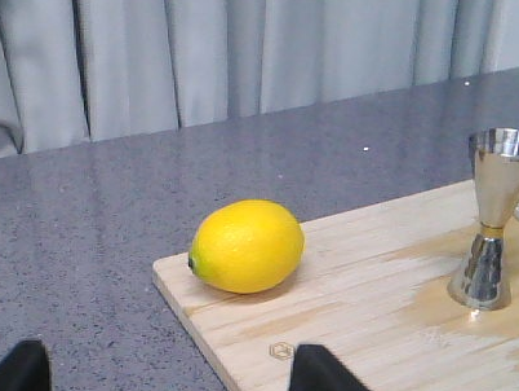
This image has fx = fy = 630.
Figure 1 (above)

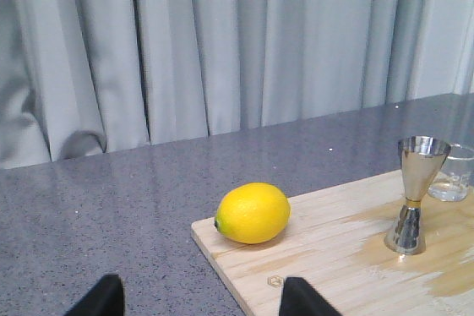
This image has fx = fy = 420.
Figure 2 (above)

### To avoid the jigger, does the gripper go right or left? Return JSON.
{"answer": "left"}

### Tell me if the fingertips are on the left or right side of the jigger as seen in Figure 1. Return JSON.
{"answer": "left"}

